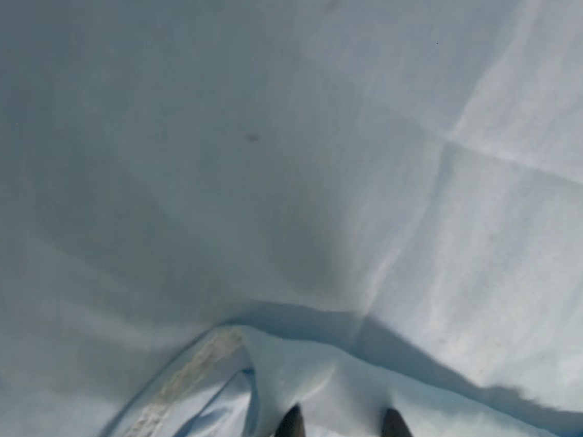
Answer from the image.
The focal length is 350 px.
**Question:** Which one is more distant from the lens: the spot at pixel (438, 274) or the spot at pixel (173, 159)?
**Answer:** The spot at pixel (438, 274), it's more distant.

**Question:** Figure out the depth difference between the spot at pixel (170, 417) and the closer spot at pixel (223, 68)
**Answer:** By about 0.9in.

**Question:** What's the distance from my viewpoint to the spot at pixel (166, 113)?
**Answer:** Estimated at 2.6in.

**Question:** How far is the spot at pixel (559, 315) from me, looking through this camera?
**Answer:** Roughly 5.0in.

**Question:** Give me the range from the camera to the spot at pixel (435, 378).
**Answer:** Approximately 4.9in.

